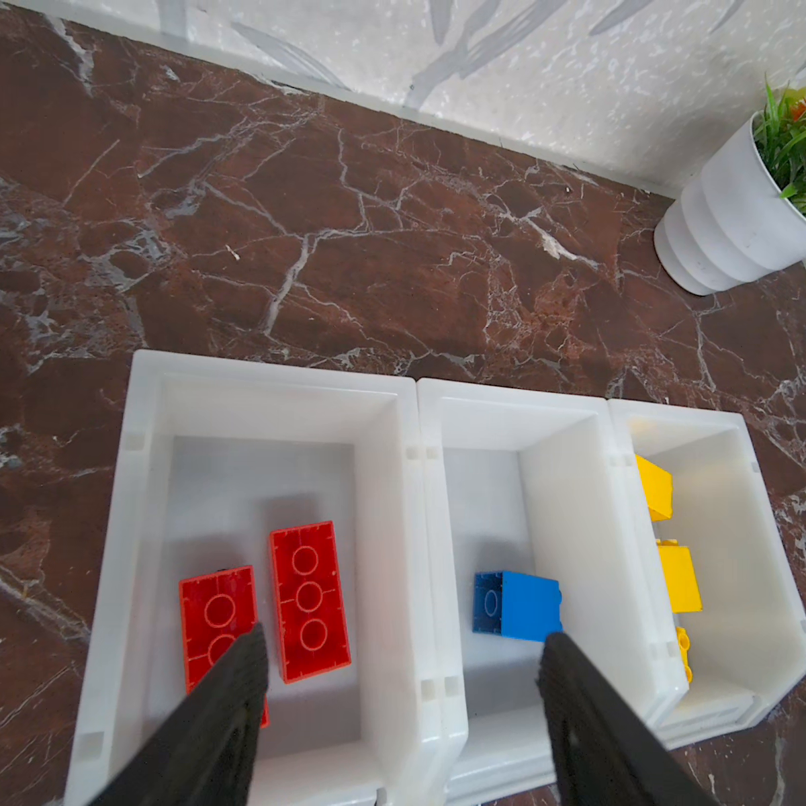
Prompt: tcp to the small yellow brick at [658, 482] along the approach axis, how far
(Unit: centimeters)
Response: 19.9 centimetres.

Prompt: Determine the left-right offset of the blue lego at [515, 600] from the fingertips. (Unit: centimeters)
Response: Right: 6.4 centimetres.

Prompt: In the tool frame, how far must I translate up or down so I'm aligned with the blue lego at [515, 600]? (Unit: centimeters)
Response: Down: 11.6 centimetres.

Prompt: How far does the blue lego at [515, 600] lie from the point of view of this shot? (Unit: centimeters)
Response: 25.0 centimetres.

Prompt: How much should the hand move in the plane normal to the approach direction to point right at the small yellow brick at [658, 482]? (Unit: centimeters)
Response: Right: 18.4 centimetres and down: 10.4 centimetres.

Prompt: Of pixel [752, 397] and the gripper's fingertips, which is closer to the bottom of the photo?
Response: The gripper's fingertips.

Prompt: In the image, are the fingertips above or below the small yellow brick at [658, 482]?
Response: Below.

